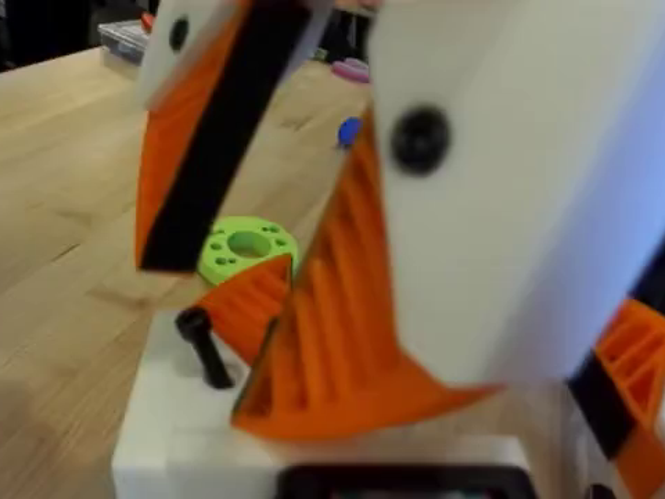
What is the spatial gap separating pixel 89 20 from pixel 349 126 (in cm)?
236.9

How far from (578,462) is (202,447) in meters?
0.334

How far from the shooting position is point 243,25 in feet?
0.567

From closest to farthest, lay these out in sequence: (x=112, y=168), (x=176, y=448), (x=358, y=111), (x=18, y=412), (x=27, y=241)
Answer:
(x=176, y=448) < (x=18, y=412) < (x=27, y=241) < (x=112, y=168) < (x=358, y=111)

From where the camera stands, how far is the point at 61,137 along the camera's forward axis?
530 millimetres

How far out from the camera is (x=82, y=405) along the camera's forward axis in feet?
0.956

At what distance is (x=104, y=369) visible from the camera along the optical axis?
1.035ft

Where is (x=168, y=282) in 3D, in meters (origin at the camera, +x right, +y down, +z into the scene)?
(-0.131, 0.026, 0.391)

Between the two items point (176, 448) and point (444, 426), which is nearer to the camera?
point (176, 448)

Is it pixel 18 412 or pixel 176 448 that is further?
pixel 18 412

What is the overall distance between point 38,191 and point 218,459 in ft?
1.438

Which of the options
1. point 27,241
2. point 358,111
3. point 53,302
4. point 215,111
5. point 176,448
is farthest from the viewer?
point 358,111

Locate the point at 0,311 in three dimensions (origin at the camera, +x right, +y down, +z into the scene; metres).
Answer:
(-0.230, 0.043, 0.330)

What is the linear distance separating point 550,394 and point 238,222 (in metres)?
0.286

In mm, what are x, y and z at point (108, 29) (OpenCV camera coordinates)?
(-339, -333, 741)

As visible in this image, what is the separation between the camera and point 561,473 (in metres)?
0.342

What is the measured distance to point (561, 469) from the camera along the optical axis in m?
0.345

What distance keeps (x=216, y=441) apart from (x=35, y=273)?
334mm

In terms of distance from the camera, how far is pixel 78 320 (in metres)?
0.340

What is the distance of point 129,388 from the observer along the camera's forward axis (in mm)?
308

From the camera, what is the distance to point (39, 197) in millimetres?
438

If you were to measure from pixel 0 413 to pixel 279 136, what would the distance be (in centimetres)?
46.5

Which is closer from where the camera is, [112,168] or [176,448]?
[176,448]
